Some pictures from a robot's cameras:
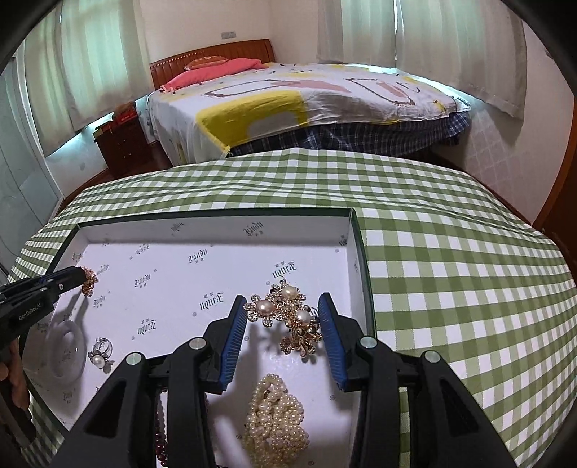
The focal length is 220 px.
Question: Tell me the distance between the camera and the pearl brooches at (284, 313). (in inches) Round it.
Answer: 5in

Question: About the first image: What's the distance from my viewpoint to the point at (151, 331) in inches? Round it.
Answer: 5in

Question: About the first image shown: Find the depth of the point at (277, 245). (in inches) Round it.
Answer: 7in

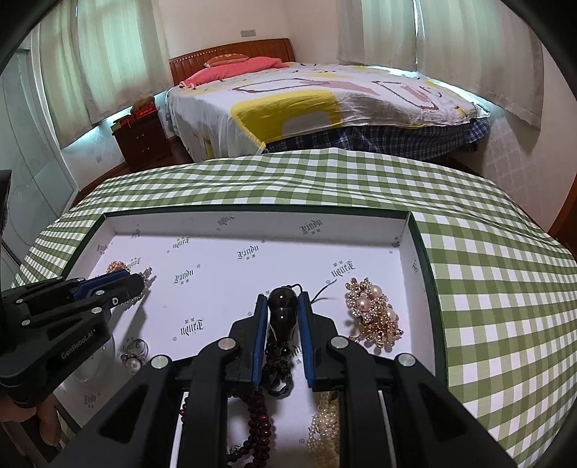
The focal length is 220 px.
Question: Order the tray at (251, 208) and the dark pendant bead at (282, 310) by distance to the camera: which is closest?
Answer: The dark pendant bead

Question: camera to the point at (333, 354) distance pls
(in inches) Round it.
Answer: 3in

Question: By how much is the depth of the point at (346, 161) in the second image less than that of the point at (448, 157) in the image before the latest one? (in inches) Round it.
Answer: 30in

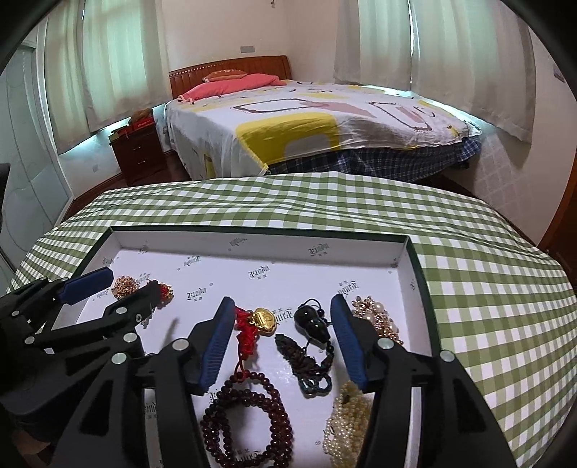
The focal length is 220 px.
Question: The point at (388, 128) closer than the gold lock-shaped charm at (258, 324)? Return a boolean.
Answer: False

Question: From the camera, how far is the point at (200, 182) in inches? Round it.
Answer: 14in

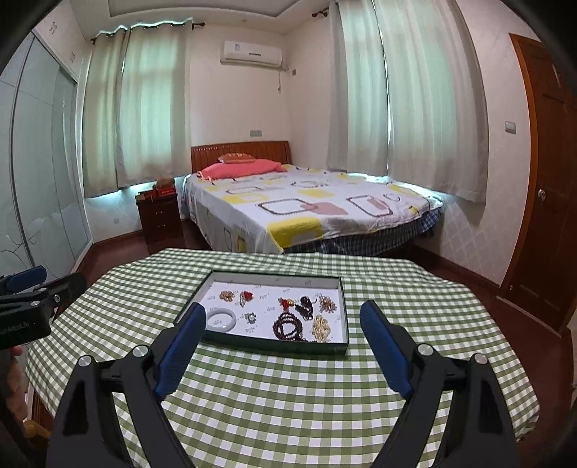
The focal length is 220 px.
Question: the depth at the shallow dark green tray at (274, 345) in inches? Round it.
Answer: 14in

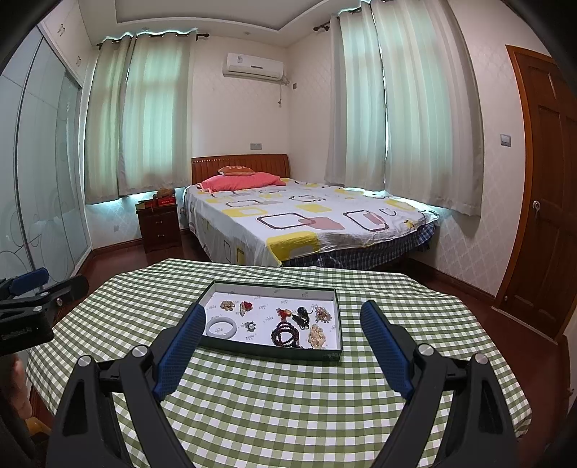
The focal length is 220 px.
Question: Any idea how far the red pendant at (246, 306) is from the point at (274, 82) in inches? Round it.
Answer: 126in

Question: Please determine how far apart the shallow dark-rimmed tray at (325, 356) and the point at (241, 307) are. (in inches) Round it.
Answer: 9in

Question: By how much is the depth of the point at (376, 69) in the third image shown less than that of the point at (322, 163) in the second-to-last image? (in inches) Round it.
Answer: 53in

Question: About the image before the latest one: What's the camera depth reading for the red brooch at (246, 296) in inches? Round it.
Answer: 19in

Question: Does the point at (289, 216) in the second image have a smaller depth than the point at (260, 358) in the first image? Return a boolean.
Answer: False

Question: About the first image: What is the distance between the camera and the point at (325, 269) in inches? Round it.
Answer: 6in

